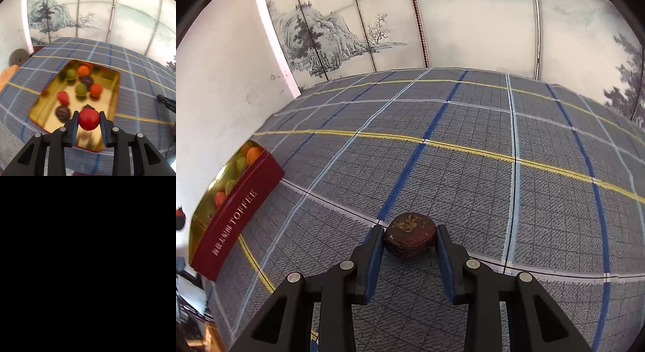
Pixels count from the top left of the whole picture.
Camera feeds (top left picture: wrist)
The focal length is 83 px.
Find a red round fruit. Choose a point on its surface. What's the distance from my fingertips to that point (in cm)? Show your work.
Where the fingertips would meet: at (88, 113), depth ≈ 13.1 cm
Red round fruit: at (89, 119), depth ≈ 9.6 cm
Ahead = object depth - fingertip depth = 9.6 - 13.1 = -3.5 cm
Right of the fingertips ≈ 0.1 cm
Down from the fingertips ≈ -0.2 cm
Total distance = √(ahead² + right² + down²) = √((-3.5)² + 0.1² + (-0.2)²) = 3.5 cm
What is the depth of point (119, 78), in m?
0.24
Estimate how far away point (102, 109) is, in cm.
22.3
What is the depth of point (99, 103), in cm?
23.3
